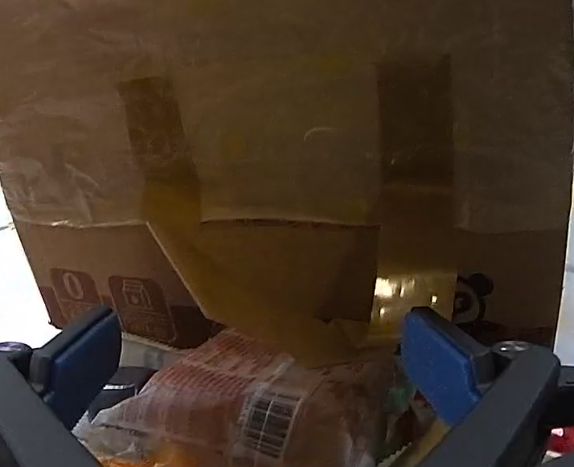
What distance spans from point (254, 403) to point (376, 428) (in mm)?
48

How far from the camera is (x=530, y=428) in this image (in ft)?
0.254

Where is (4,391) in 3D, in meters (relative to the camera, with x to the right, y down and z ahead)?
(-0.040, 0.024, 0.078)

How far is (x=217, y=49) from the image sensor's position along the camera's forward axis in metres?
0.224

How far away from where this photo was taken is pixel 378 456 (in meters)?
0.208

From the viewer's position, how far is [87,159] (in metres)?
0.275

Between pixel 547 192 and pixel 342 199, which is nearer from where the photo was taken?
pixel 547 192

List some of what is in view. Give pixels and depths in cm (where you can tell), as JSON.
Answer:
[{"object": "clear orange-printed bag", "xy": [237, 401]}, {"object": "box", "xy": [278, 112], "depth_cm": 23.0}]

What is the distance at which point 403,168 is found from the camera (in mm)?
226

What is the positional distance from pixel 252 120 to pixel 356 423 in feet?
0.400

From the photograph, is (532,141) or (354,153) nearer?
(532,141)

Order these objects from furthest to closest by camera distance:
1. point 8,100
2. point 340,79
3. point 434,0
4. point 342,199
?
point 8,100, point 342,199, point 340,79, point 434,0

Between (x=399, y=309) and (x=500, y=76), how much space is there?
89 mm

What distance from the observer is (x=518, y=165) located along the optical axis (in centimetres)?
21.4

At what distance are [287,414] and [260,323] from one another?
3.3 cm

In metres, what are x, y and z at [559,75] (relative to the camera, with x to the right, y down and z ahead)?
(0.098, -0.054, 0.194)

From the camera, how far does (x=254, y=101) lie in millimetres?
231

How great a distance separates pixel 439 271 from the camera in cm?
20.7
